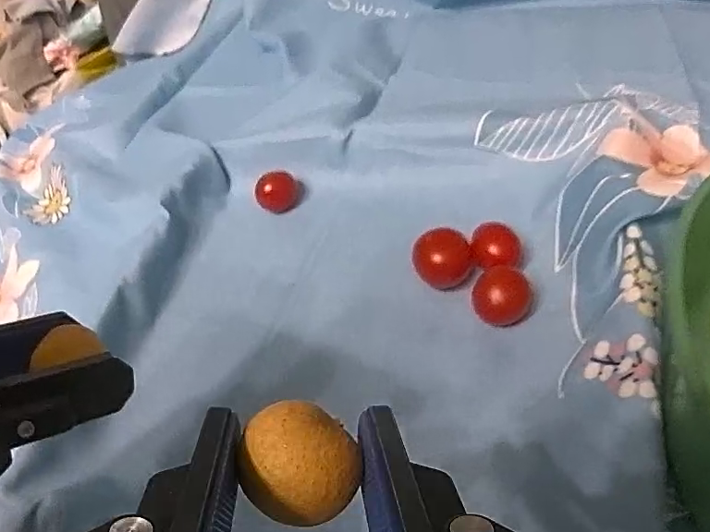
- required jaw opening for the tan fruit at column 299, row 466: 2.6 cm
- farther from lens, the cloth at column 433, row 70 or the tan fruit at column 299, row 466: the cloth
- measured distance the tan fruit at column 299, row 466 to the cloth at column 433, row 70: 41.0 cm
